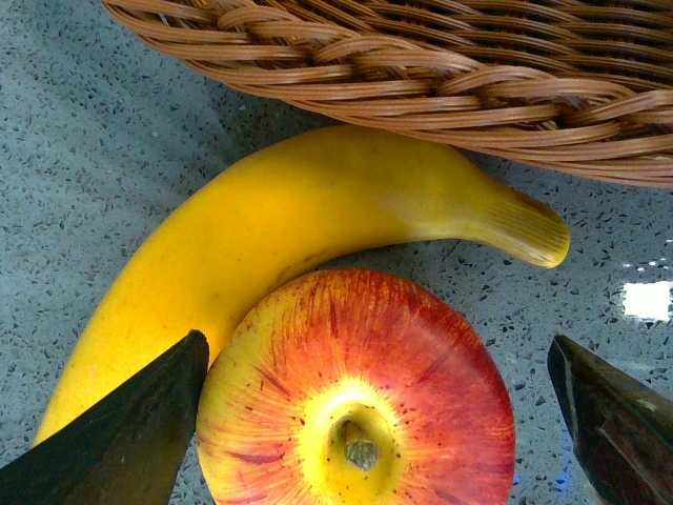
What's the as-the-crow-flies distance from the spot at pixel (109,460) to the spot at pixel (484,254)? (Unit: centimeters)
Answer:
12.0
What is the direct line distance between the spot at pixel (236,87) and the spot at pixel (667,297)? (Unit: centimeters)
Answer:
14.3
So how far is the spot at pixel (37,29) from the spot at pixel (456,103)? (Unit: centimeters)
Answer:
19.1
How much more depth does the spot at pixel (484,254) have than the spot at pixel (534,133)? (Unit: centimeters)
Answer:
6.4
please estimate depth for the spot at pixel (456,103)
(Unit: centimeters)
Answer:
8.2
